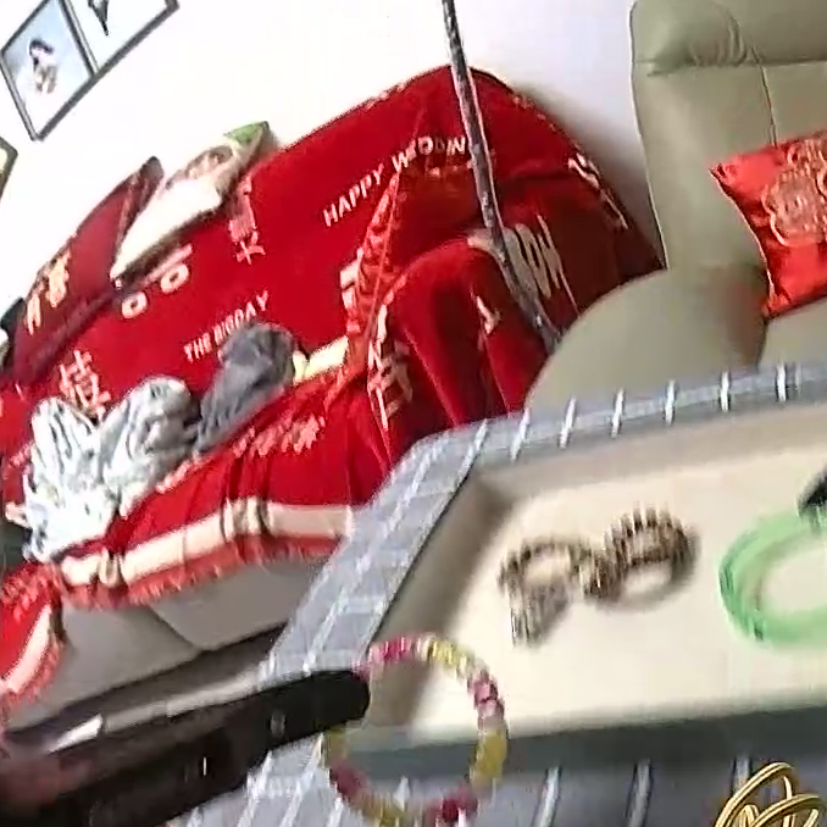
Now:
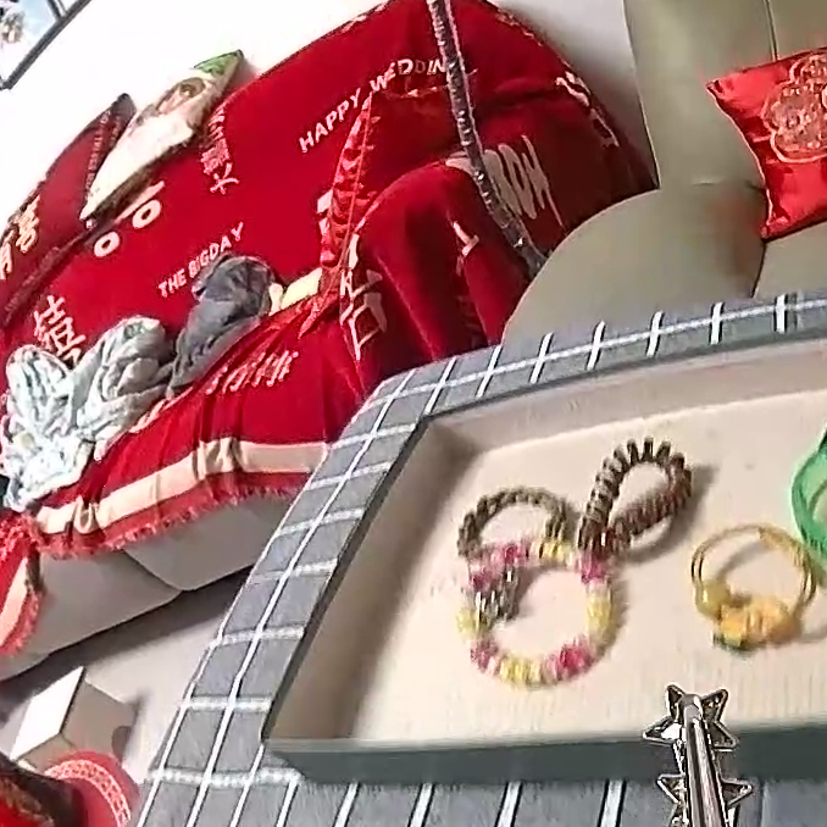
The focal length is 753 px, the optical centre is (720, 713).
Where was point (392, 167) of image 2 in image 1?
[416, 244]
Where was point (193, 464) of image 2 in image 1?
[220, 522]
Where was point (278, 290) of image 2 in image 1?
[301, 360]
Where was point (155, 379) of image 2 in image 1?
[181, 440]
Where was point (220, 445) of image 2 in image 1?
[247, 506]
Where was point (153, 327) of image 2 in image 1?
[178, 389]
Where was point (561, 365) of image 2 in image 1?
[586, 429]
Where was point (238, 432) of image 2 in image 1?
[265, 494]
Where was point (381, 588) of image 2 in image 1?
[429, 617]
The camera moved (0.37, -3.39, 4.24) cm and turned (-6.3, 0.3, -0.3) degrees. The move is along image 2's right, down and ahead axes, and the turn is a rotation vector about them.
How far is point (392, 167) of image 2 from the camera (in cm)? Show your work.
Same point in image 1: (416, 244)
Lens distortion: too large to triangulate
Estimated depth ≈ 75.9 cm
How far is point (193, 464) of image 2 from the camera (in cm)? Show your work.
Same point in image 1: (220, 522)
Lens distortion: too large to triangulate
Estimated depth ≈ 95.3 cm
